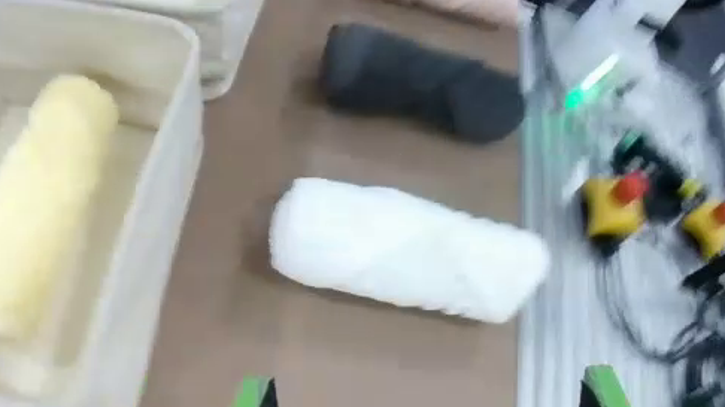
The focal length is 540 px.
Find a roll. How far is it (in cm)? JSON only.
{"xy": [387, 245], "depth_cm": 40.1}
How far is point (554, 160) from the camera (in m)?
0.802
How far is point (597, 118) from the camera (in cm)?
86.2
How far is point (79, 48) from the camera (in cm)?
35.6
